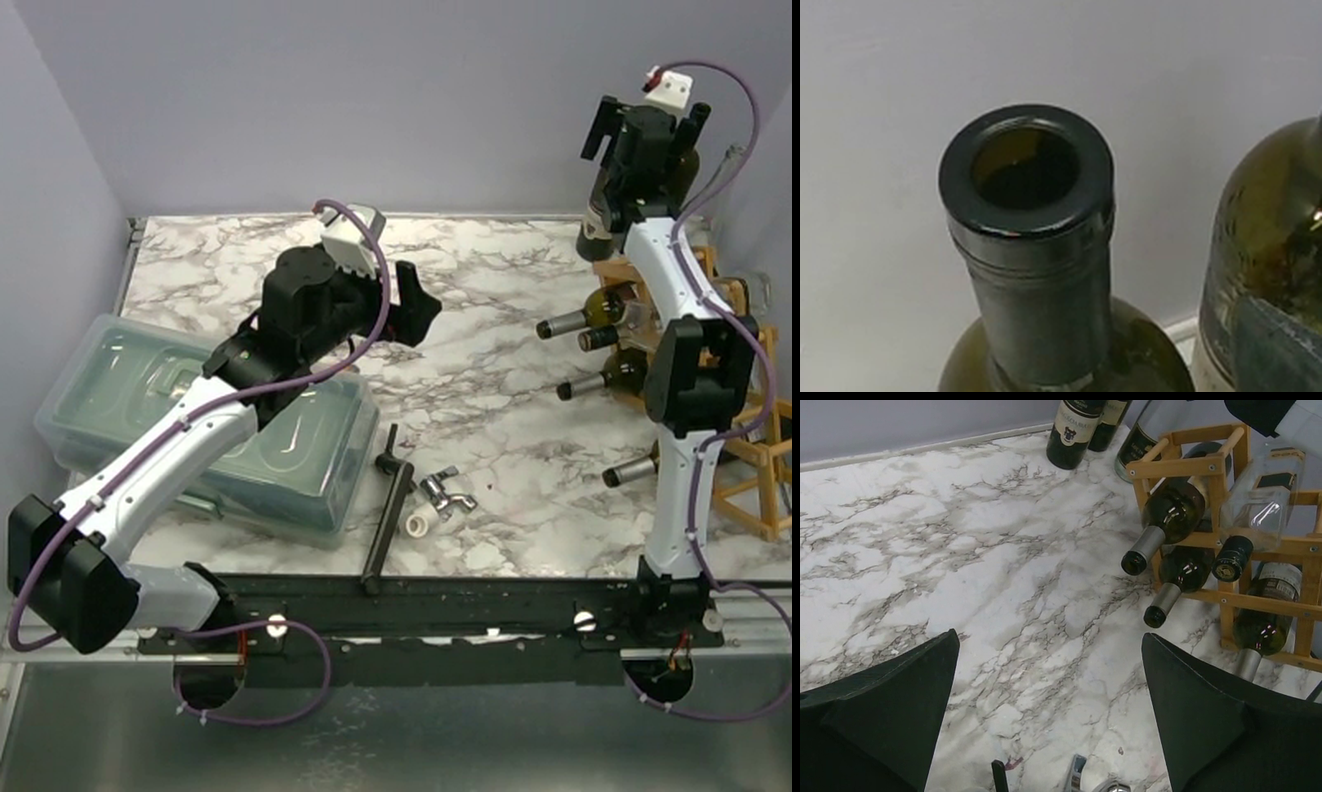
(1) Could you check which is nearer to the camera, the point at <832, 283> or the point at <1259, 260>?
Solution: point at <1259, 260>
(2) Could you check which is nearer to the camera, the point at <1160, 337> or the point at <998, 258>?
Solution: point at <998, 258>
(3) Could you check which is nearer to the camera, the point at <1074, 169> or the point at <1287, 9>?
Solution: point at <1074, 169>
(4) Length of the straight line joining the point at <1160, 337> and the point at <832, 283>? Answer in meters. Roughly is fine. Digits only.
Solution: 0.15
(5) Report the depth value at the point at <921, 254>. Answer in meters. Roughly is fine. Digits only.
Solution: 0.31
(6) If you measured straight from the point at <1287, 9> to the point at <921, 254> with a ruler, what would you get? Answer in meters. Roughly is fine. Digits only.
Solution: 0.17
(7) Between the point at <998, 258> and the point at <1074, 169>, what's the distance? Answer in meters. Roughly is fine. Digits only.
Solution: 0.02
